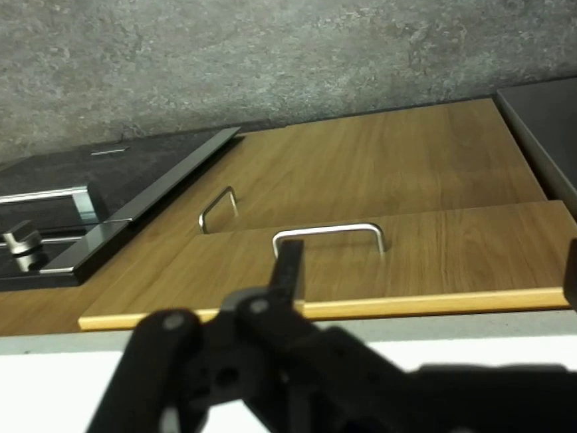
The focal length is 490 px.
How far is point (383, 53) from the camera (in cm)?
113.2
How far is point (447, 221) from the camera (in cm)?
49.5
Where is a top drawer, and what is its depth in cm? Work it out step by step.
Pixel: (425, 159)
Edge pixels: (196, 182), (518, 149)
Apparent size = √((518 - 196)² + (182 - 149)²) = 324 px
True size ≈ 53.9 cm
Depth = focal length × true size / apparent size = 490 × 53.9 / 324 = 81.5 cm
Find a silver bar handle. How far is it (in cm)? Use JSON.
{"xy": [85, 195], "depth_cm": 70.2}
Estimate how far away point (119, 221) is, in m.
0.681
